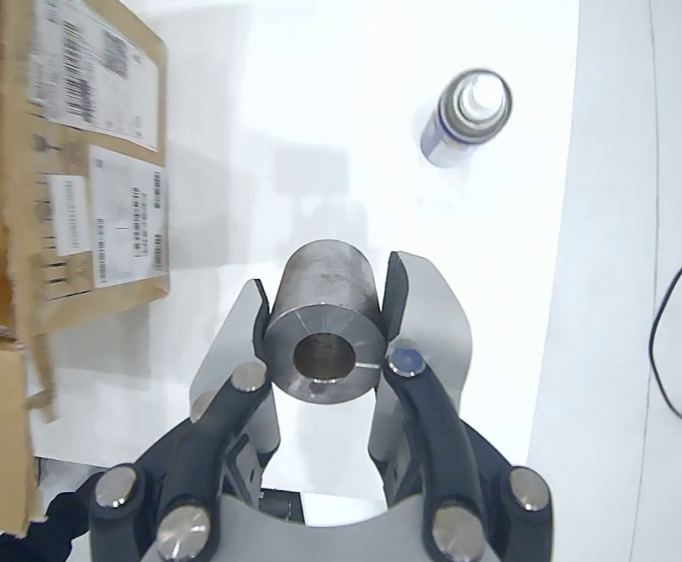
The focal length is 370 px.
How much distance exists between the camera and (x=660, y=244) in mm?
860

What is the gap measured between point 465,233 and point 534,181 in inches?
2.86

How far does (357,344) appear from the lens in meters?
0.107

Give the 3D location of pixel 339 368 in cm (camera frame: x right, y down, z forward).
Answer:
(-0.1, 2.7, 11.1)

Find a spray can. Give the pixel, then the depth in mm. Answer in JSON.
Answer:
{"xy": [464, 120], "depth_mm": 211}

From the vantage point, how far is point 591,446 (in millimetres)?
951

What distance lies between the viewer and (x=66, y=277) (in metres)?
0.232

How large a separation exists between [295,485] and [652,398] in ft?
3.299

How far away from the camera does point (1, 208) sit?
1.150ft

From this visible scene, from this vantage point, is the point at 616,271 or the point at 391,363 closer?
the point at 391,363

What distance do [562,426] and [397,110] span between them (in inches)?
38.62

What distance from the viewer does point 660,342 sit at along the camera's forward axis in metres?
0.894

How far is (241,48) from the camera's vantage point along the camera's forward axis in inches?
12.28

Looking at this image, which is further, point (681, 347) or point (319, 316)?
point (681, 347)

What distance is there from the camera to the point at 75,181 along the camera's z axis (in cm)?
23.3

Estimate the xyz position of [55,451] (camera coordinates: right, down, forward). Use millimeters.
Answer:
(-312, 187, 400)

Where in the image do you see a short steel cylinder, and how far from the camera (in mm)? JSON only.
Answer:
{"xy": [323, 328], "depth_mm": 106}

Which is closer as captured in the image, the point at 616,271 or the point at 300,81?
the point at 300,81

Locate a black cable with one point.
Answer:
(660,312)

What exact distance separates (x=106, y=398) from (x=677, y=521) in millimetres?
1399
